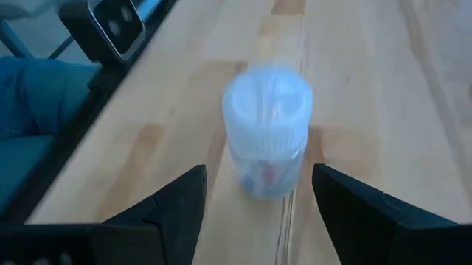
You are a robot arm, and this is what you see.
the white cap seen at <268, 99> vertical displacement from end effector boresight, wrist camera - 4 cm up
